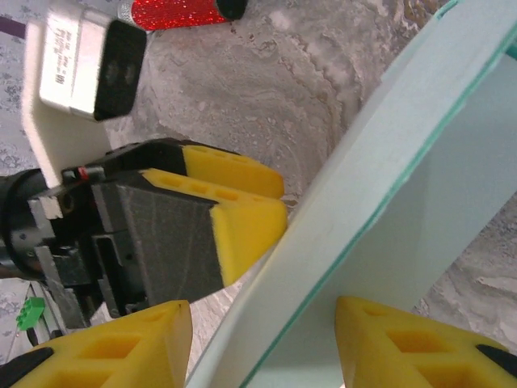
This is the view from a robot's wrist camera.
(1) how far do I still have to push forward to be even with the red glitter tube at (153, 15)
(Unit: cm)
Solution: 36.7 cm
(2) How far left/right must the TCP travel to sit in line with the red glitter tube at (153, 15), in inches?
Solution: Left by 5.0 in
